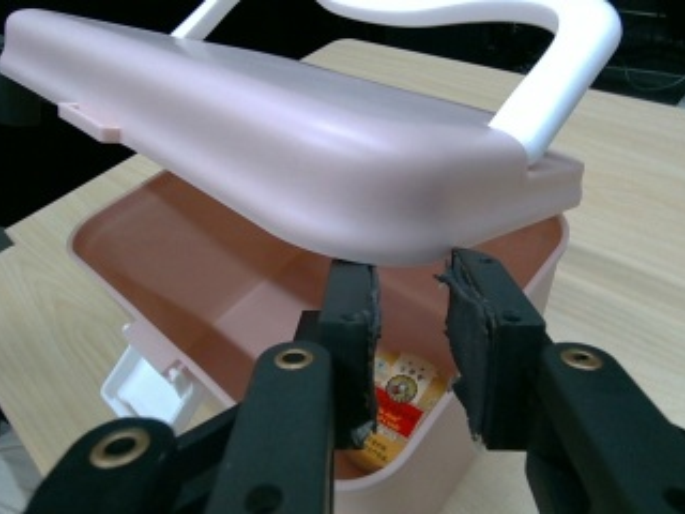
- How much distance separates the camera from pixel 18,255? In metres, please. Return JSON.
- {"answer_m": 0.463}
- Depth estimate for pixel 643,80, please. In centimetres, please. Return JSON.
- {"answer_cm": 164.6}
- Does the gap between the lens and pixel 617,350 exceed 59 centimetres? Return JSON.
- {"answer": false}
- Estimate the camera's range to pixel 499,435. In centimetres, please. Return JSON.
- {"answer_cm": 7.6}
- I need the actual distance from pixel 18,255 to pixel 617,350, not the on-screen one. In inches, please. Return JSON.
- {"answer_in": 20.5}
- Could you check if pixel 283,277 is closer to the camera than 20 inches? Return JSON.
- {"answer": true}
